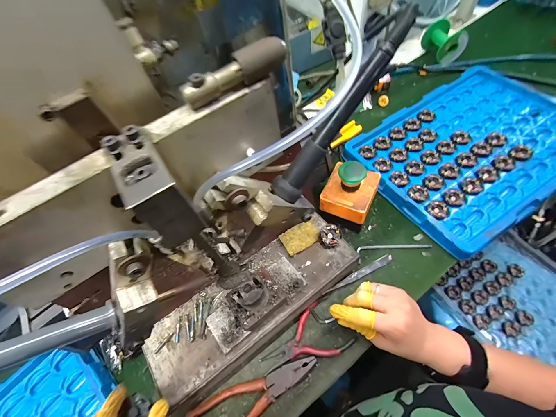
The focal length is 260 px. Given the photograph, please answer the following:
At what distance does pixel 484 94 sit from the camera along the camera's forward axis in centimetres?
55.4

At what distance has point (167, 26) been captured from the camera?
15.5cm

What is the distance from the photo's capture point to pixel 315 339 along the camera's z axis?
35.3 cm

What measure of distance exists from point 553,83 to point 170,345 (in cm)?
84.5

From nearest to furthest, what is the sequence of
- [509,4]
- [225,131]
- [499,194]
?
[225,131] < [499,194] < [509,4]

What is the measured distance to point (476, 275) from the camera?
2.072 ft

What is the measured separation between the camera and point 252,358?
1.155ft

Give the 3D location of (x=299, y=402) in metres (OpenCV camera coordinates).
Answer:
(0.027, 0.241, 0.322)

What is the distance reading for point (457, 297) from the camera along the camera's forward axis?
0.611 meters

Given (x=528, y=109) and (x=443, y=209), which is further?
(x=528, y=109)

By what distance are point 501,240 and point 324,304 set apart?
59.8 cm

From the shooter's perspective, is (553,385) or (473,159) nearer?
(553,385)

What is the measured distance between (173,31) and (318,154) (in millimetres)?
118

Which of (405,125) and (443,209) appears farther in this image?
(405,125)

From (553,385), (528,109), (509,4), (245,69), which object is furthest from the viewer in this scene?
(509,4)

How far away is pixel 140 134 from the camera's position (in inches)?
4.77

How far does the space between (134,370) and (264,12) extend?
454 millimetres

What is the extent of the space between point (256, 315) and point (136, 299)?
0.170 m

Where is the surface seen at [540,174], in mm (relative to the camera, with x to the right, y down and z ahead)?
(423, -55, 419)

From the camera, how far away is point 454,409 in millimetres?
254

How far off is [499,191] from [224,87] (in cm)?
47.9

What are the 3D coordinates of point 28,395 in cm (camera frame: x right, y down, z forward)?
(-34.1, 25.5, 35.4)

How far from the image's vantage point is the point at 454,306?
601 millimetres
